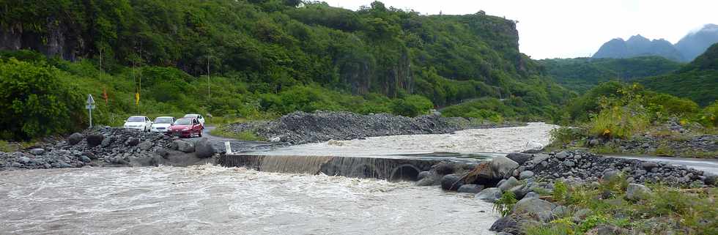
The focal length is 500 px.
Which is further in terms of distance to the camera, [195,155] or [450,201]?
[195,155]

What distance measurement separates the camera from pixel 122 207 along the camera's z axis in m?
13.2

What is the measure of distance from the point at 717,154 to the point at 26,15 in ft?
202

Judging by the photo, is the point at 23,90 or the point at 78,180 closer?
the point at 78,180

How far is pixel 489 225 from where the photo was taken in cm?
1079

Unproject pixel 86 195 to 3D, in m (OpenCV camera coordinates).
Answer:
(-8.09, 2.33, 14.95)

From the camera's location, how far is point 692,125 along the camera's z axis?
24406mm

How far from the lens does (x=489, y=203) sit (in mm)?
13406

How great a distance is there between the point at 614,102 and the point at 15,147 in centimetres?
2833

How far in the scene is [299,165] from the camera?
20.4 metres

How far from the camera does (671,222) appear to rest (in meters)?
7.77

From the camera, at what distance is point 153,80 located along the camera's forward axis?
58.7 metres

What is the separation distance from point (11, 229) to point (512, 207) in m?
10.7

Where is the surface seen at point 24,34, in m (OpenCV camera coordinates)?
(-35.88, -8.96, 54.06)

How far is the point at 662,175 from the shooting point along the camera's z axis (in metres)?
12.8

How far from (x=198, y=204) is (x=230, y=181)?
450 cm

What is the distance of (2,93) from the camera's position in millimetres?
25594

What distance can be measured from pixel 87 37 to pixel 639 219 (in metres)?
66.4

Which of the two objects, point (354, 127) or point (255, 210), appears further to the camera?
point (354, 127)

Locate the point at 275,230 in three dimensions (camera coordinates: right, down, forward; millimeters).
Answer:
(-1771, 2403, 10734)

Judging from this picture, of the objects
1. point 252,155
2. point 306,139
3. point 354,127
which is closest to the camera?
point 252,155

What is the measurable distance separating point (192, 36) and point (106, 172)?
199 feet

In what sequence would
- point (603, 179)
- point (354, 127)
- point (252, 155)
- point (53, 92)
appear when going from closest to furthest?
point (603, 179), point (252, 155), point (53, 92), point (354, 127)
